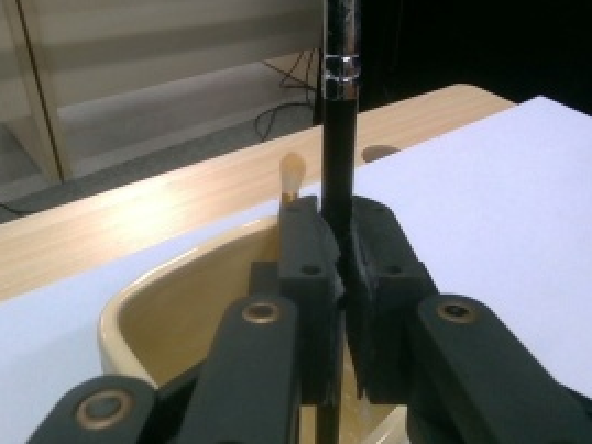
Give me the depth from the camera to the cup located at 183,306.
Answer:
I'd say 15.8 centimetres.
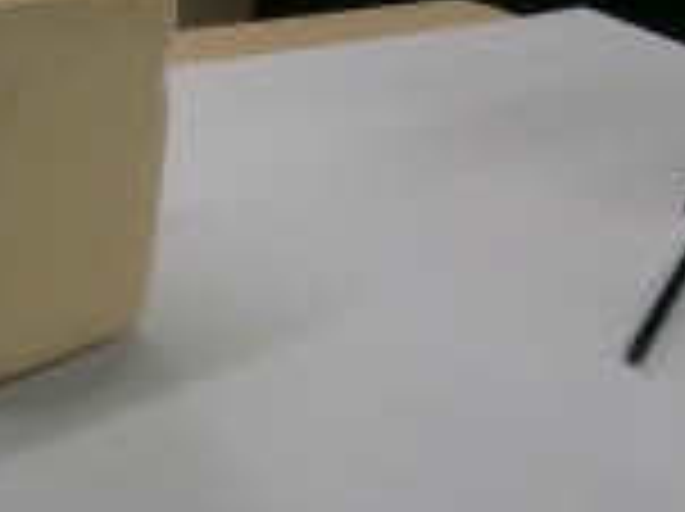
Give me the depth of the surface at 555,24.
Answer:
I'd say 68.4 centimetres.
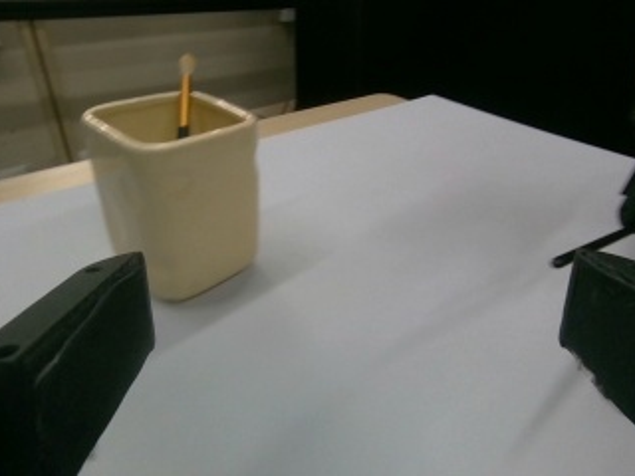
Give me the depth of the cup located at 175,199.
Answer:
I'd say 23.4 centimetres.
